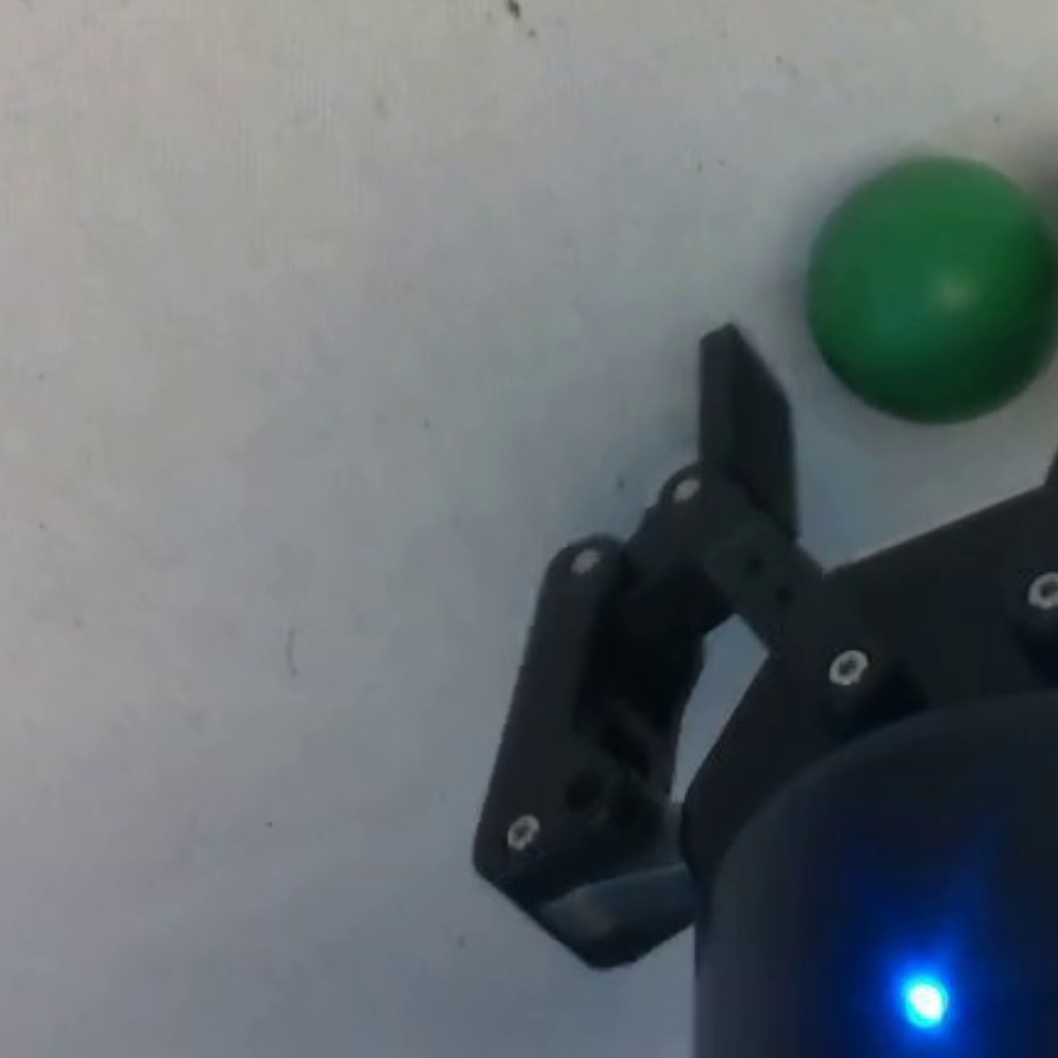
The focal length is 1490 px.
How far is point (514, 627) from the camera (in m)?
0.317
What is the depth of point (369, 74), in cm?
24.5
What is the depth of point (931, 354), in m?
0.234
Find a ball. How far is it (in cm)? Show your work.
Pixel: (934, 283)
Opposite edges: (844, 382), (1030, 197)
Size in pixels = √((1030 - 844)² + (382 - 197)²) = 262 px
Actual size ≈ 4.2 cm
Distance = focal length × actual size / size in pixels = 1490 × 4.2 / 262 = 23.9 cm
